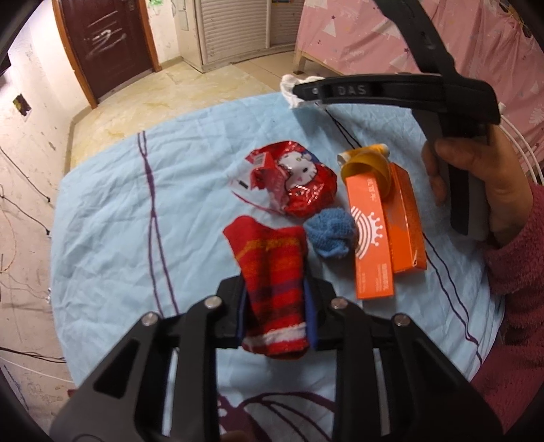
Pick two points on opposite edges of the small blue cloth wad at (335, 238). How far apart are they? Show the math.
Real size: about 3.0 cm
Endpoints: (320, 211), (345, 256)
Size in pixels = sqrt((345 - 320)^2 + (256 - 211)^2) = 51 px
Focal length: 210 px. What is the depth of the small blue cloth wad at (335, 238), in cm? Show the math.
Depth = focal length * real size / size in pixels = 210 * 3.0 / 51 = 12.4 cm
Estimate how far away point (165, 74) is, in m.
1.614
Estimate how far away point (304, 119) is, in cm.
20.8
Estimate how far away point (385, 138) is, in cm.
21.0
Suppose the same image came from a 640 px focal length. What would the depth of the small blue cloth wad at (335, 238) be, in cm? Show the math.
Depth = focal length * real size / size in pixels = 640 * 3.0 / 51 = 37.6 cm
